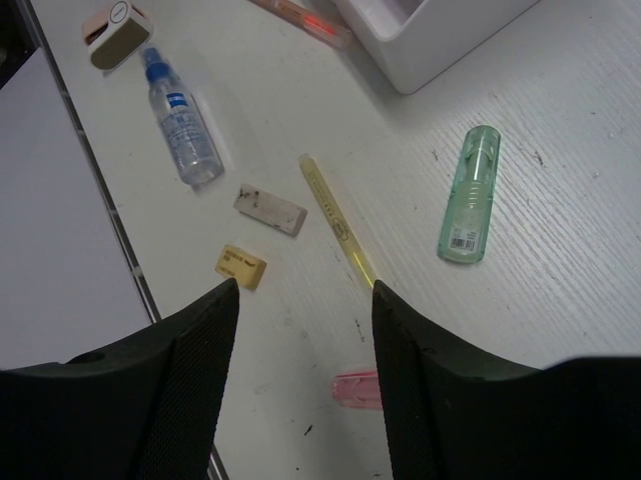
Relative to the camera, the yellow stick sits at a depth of 26.7 cm.
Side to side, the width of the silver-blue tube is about 3.3 cm.
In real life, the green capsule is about 8.7 cm long.
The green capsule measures 2.5 cm across.
